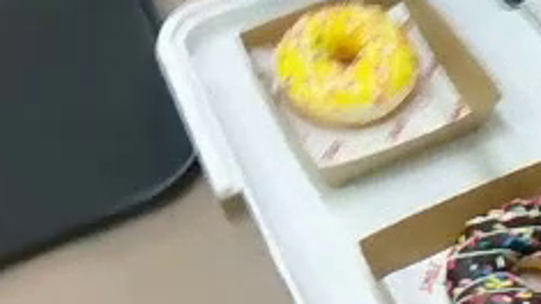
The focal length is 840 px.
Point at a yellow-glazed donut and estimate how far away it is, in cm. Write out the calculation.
Location: (348, 58)
Edge pixels: (278, 82), (412, 48)
Size in pixels = √((412 - 278)² + (82 - 48)²) = 138 px
True size ≈ 8.5 cm
Distance from the camera = focal length · true size / size in pixels = 840 · 8.5 / 138 = 51.7 cm
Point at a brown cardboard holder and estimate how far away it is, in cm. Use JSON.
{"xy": [470, 79], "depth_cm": 50.4}
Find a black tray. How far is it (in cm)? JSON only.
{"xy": [19, 127], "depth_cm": 56.6}
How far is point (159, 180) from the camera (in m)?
0.513
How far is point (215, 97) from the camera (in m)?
0.543
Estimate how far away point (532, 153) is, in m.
0.490
